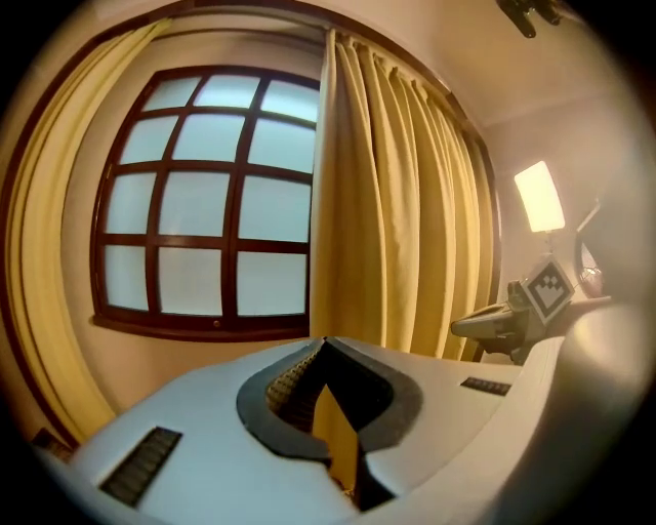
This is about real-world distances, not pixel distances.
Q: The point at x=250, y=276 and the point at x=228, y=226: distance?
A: 17.8 cm
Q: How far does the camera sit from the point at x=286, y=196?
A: 50.7 cm
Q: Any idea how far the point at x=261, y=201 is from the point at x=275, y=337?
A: 47.2 cm
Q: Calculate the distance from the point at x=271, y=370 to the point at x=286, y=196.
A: 53.5 cm
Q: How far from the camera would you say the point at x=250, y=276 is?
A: 47.7 cm
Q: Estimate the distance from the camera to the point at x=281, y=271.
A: 51.6 cm
